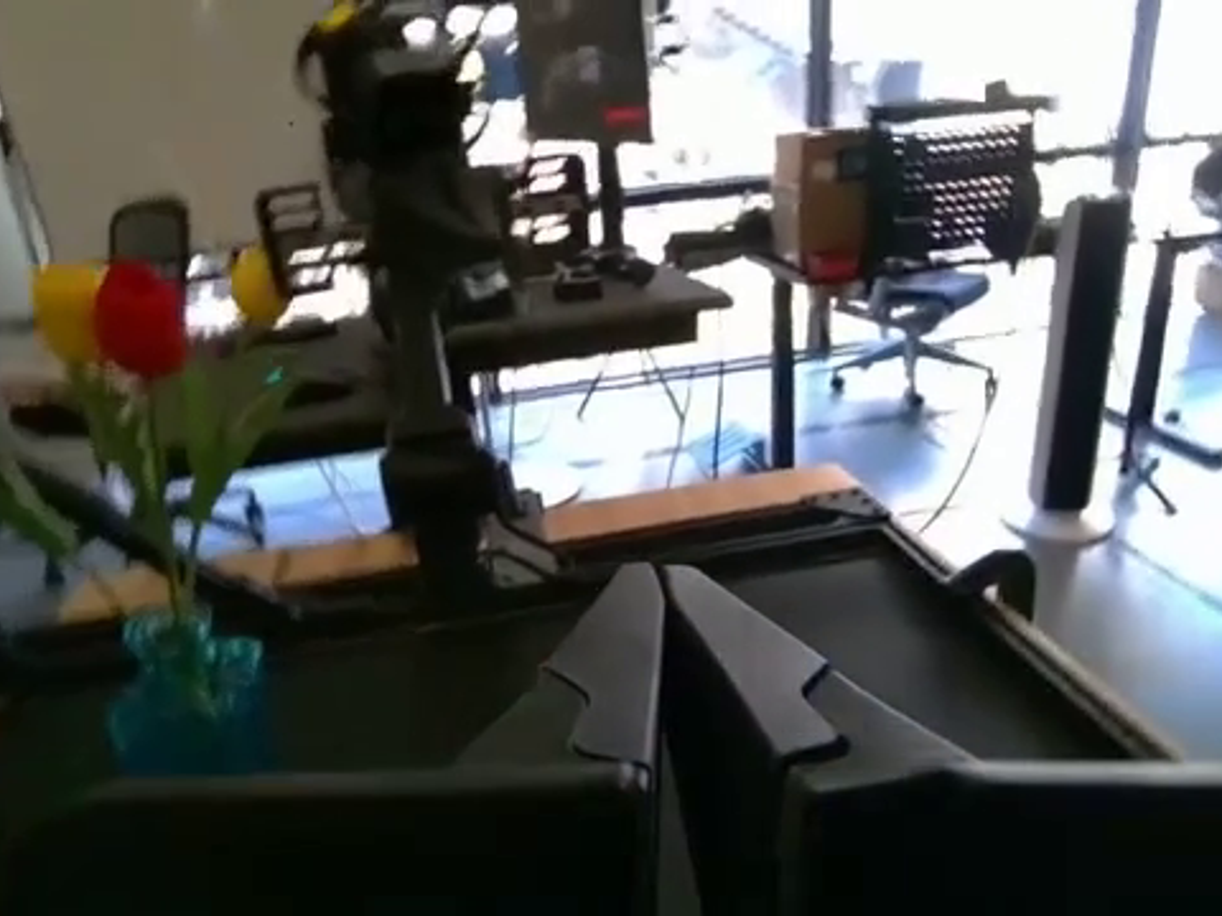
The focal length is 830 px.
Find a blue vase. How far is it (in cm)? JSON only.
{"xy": [189, 711], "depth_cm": 45.1}
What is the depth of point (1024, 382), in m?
3.493
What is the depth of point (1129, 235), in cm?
219.5
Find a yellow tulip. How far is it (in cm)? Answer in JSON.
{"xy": [64, 283], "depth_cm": 33.0}
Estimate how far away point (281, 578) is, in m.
0.736
